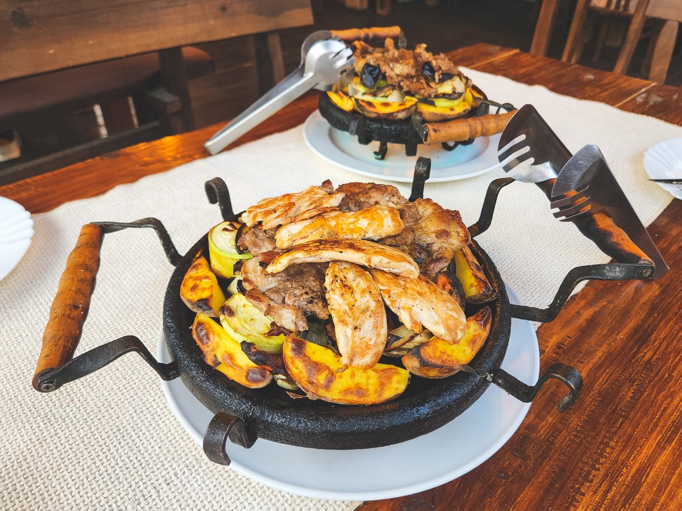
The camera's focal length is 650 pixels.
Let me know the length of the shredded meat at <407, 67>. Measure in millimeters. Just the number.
174
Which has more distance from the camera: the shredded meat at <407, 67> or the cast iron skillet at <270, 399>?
shredded meat
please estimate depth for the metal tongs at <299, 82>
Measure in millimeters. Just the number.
981
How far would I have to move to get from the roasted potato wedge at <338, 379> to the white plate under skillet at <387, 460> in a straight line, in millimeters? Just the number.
93
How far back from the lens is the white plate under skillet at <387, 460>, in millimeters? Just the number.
506
